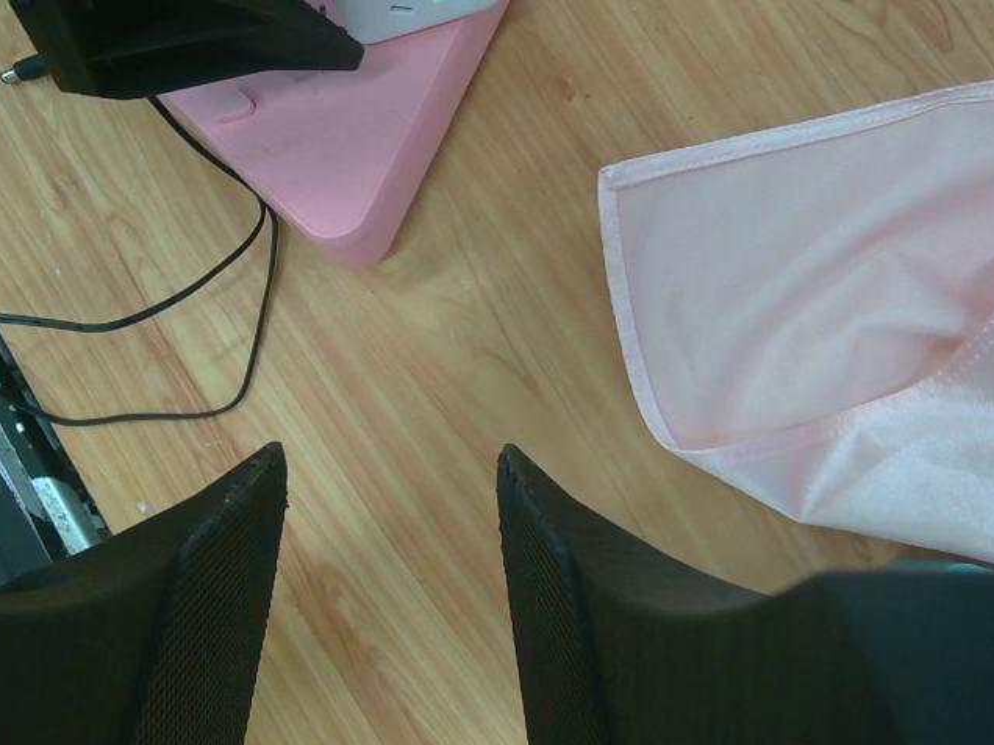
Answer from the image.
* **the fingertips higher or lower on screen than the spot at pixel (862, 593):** higher
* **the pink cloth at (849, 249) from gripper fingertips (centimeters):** 19
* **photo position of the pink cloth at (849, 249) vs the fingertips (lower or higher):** higher
